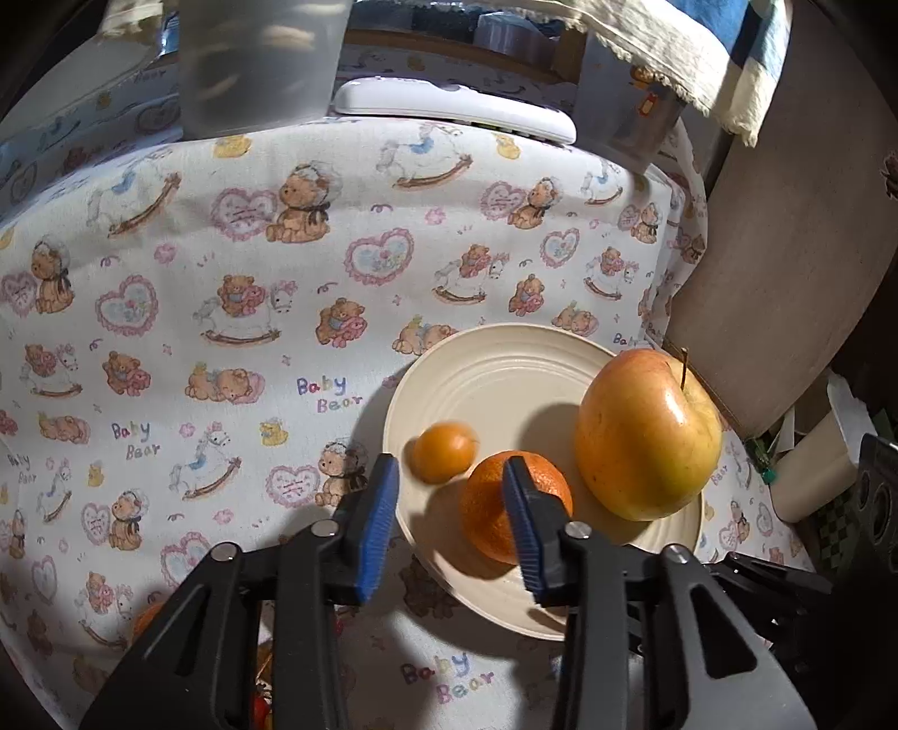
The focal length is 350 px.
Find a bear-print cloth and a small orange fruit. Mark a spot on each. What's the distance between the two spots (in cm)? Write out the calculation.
Bear-print cloth: pixel (225, 337), depth: about 15.1 cm
Small orange fruit: pixel (442, 452), depth: about 15.7 cm
Gap across the image: about 12.5 cm
Depth gap = 15.7 - 15.1 = 0.6 cm
Distance = sqrt(gap across the image^2 + depth gap^2) = sqrt(12.5^2 + 0.6^2) = 12.5 cm
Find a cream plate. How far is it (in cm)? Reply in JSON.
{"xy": [505, 371], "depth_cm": 22.3}
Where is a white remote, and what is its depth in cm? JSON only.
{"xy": [455, 107], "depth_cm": 13.6}
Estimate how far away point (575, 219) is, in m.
0.210
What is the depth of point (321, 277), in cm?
15.6
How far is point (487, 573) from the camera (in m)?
0.140
